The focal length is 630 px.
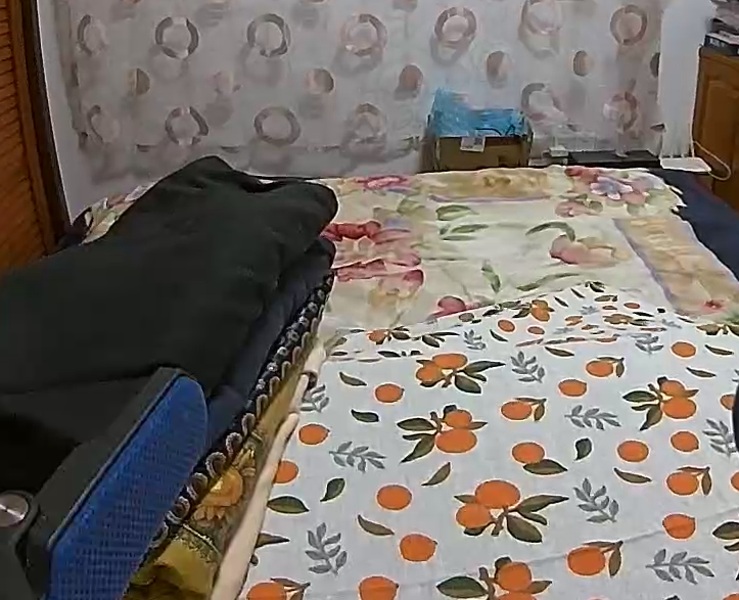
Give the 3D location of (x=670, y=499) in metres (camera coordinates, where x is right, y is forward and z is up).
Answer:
(0.176, 0.343, -0.128)

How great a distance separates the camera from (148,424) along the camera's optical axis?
10.1 centimetres

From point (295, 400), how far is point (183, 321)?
0.123 meters

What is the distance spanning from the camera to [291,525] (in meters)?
0.355

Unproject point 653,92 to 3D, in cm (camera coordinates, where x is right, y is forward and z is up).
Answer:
(105.6, 211.5, 76.3)

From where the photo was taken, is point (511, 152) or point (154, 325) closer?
point (154, 325)

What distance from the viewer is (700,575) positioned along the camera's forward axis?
0.293 metres

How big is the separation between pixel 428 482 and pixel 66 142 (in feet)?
7.353

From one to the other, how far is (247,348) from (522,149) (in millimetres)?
1791

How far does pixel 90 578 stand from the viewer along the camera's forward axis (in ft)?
0.263

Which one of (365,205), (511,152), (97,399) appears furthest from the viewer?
(511,152)

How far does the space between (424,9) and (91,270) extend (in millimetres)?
1919

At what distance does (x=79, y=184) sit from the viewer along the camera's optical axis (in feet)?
7.368

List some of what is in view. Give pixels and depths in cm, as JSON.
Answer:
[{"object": "orange-print sheet", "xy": [535, 538], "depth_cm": 33.6}]

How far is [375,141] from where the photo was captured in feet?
7.320

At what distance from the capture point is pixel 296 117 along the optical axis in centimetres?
217.1

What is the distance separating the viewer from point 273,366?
40.4 centimetres

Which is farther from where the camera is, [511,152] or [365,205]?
[511,152]
